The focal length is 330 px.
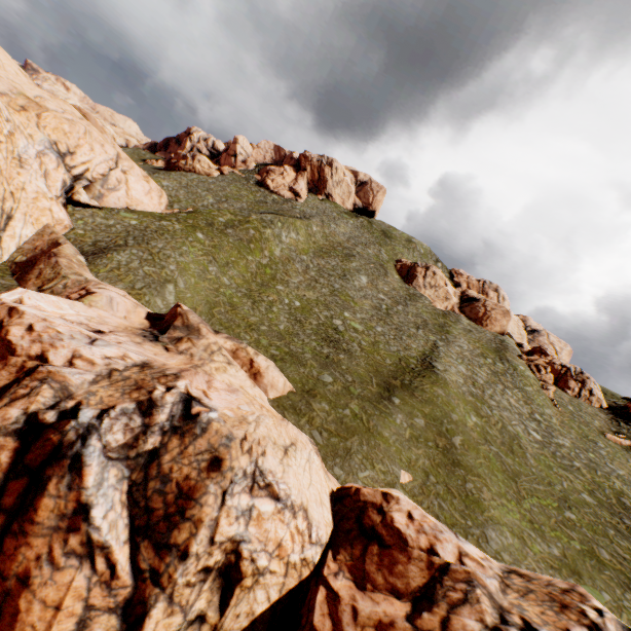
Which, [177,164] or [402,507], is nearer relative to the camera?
[402,507]

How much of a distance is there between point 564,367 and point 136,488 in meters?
64.1

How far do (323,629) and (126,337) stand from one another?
17.9 meters

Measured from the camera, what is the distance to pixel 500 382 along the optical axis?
4271cm

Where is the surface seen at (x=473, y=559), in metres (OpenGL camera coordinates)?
(6.05, -9.36, -12.59)

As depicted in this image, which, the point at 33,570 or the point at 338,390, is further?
the point at 338,390

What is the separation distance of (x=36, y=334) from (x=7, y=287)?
1460cm

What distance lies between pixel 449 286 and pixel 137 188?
58001mm

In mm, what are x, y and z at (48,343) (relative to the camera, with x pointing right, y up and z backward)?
(-10721, -1136, -13156)

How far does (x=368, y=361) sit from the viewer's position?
3547 cm

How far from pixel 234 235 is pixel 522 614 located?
1751 inches

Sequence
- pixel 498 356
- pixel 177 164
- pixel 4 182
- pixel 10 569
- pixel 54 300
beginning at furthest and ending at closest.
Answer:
pixel 177 164, pixel 498 356, pixel 4 182, pixel 54 300, pixel 10 569

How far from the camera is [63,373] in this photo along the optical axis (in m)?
12.2

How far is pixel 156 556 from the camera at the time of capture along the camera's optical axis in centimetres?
983

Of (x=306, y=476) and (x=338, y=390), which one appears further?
(x=338, y=390)

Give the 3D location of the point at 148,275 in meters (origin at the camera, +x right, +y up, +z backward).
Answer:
(-15.07, 3.57, -29.62)

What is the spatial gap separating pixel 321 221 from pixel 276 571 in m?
68.7

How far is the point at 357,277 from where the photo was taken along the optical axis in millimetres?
56397

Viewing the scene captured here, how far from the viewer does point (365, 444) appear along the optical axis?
76.0 feet

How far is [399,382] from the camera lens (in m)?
33.2

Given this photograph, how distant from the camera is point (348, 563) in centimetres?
1250

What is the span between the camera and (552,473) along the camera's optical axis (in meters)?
29.6

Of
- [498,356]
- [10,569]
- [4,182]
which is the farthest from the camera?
[498,356]
